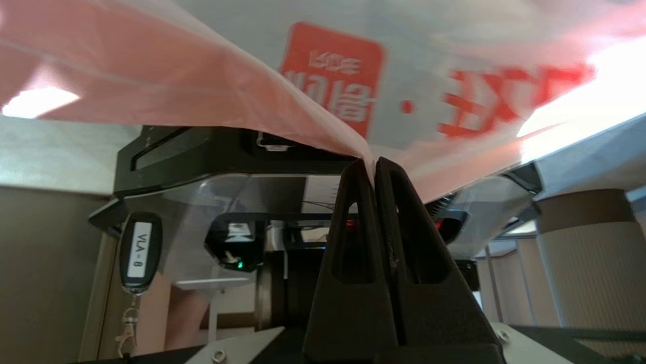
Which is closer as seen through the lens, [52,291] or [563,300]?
[52,291]

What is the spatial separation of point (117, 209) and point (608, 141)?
933mm

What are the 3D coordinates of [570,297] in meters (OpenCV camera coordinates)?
(0.672, 0.312, 0.970)

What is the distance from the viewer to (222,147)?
0.946 feet

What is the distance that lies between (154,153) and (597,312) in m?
1.11

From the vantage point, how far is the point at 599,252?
0.97m

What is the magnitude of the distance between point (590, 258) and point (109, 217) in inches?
44.35

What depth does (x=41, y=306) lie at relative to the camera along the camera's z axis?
2.722 ft

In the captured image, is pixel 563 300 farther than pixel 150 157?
Yes

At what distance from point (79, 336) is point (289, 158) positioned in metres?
0.83

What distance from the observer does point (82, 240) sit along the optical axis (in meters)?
0.90

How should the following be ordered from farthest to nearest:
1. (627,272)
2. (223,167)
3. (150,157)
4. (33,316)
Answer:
(627,272), (33,316), (150,157), (223,167)

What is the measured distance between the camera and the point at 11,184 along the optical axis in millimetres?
869

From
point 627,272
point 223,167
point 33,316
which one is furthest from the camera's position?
point 627,272

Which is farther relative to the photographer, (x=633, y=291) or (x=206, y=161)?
(x=633, y=291)

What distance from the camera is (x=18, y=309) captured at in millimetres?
813

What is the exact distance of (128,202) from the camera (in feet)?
1.21

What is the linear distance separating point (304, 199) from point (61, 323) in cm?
80.7

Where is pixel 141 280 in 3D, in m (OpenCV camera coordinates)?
(-0.134, 0.073, 0.279)

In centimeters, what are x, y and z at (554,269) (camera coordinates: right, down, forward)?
(65.5, 24.6, 101.8)

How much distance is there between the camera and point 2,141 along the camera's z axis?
27.51 inches

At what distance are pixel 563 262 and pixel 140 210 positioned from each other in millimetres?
1085

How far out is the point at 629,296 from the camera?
913mm
